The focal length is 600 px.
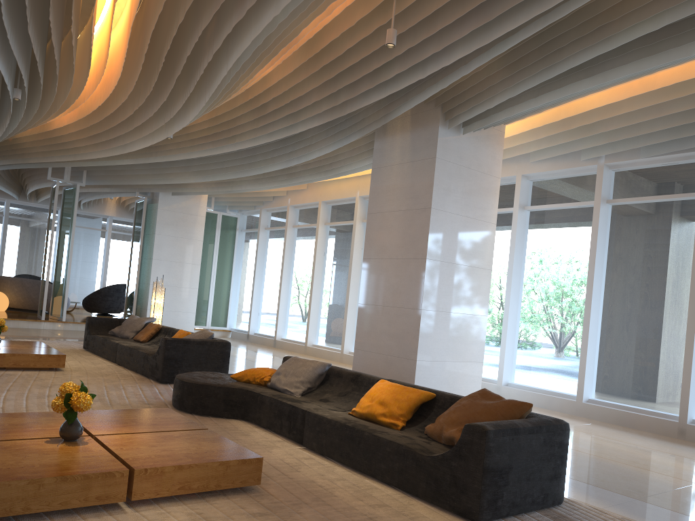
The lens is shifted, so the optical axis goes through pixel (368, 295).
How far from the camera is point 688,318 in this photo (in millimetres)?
7259

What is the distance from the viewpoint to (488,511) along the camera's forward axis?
11.6 ft

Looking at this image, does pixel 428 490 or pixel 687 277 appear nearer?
pixel 428 490

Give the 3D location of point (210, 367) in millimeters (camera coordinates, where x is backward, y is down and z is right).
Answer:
(-7837, 939, -2052)

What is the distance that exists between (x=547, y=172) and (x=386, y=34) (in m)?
4.64

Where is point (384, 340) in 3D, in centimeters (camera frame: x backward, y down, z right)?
(-782, 58, 21)

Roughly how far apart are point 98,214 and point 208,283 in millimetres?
7392

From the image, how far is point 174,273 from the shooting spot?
597 inches

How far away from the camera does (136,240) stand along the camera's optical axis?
15367mm

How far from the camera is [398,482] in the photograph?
13.2ft

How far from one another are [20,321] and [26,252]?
25.2 feet

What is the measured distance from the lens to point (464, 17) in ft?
16.8

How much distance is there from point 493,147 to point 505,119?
91 cm

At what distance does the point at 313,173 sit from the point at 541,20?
6.89 meters

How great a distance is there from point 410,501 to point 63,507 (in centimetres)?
199

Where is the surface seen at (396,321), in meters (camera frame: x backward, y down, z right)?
(-7.68, 0.34, 0.35)

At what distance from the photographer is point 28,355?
748cm

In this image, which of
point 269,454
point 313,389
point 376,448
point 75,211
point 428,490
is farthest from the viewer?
point 75,211

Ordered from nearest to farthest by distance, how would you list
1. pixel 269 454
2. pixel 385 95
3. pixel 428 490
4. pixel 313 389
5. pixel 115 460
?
pixel 115 460 → pixel 428 490 → pixel 269 454 → pixel 313 389 → pixel 385 95

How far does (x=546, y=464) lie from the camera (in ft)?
12.7

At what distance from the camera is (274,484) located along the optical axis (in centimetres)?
390

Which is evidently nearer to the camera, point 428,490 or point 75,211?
point 428,490

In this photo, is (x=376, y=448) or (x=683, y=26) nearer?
(x=376, y=448)
